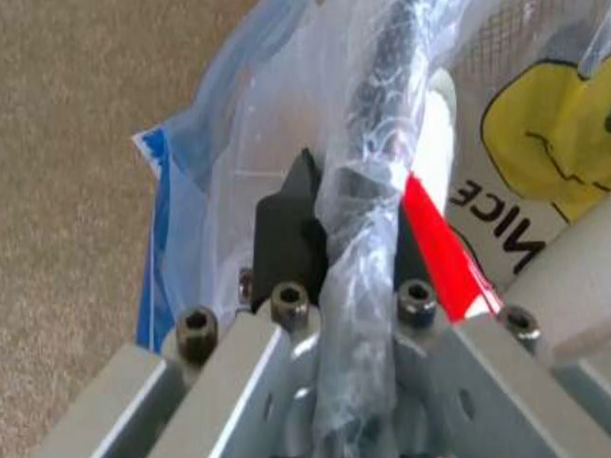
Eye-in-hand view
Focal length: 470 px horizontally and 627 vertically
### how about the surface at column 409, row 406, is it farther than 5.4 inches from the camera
no

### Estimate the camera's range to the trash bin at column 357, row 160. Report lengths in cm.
11.7 centimetres

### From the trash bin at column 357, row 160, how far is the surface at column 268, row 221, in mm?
26 millimetres

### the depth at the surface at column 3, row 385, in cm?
36.4 centimetres

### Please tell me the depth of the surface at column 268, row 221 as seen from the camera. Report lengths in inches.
4.7 inches

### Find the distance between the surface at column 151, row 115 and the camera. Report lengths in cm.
45.0 centimetres

